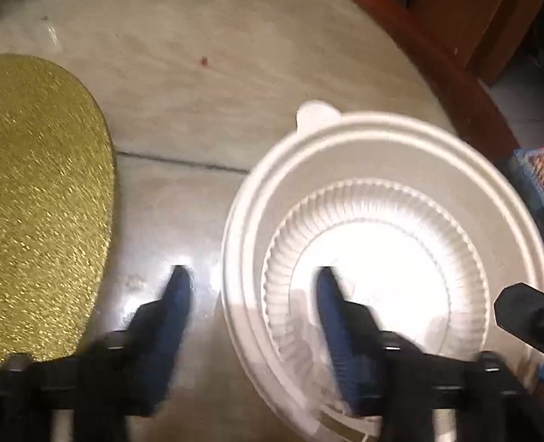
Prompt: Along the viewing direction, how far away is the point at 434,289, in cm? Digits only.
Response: 16.0

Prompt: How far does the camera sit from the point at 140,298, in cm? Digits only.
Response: 16.5

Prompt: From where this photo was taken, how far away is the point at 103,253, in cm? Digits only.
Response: 15.3

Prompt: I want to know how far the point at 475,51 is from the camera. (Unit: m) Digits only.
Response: 1.282

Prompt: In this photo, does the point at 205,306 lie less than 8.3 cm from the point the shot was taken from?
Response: no

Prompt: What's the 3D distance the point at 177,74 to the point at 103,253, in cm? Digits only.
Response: 15.8

